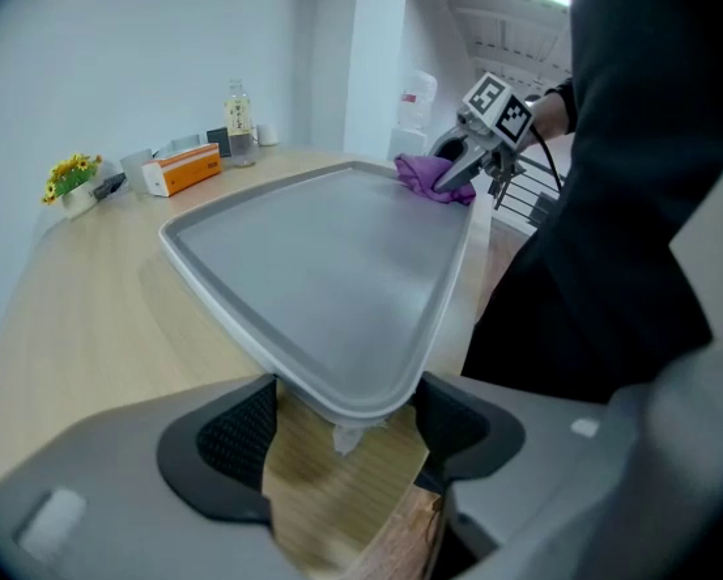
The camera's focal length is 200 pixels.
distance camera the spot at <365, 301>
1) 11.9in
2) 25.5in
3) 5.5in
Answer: 3) 5.5in
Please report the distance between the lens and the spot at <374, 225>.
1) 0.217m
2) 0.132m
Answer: 1) 0.217m
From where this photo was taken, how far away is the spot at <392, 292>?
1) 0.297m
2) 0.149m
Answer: 2) 0.149m
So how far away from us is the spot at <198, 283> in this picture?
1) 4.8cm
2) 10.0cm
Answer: 2) 10.0cm
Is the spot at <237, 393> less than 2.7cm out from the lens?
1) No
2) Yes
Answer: 1) No
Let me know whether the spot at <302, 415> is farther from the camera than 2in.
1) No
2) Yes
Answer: 2) Yes
